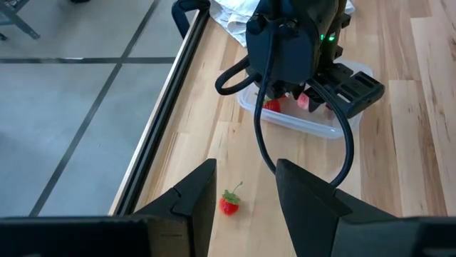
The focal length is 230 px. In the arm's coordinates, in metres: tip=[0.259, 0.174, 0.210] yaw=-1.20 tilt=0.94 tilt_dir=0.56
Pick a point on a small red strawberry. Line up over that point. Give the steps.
Small red strawberry: pixel (229, 203)
Where the gripper would land: (284, 236)
Offset right in the picture ≈ -0.068 m
Offset up in the picture ≈ 0.041 m
Picture right, in the arm's axes = (cos(yaw), sin(yaw)) = (cos(-1.20), sin(-1.20)) = (0.362, -0.932)
Picture up, in the arm's axes = (-sin(yaw), cos(yaw)) = (0.932, 0.362)
Move = offset right × picture right + offset up × picture up = -0.068 × (0.362, -0.932) + 0.041 × (0.932, 0.362) = (0.014, 0.078) m
Goal = tip + move = (0.259, 0.174) + (0.014, 0.078) = (0.273, 0.252) m
Distance to move = √(0.014² + 0.078²) = 0.079 m
Lined up to begin with (within 0.02 m)? 0.079 ≥ 0.02, so no
